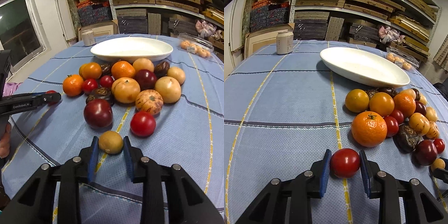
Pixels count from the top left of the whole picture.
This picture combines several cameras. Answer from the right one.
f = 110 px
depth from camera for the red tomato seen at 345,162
Approx. 10.0 cm
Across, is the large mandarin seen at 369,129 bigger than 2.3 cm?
Yes
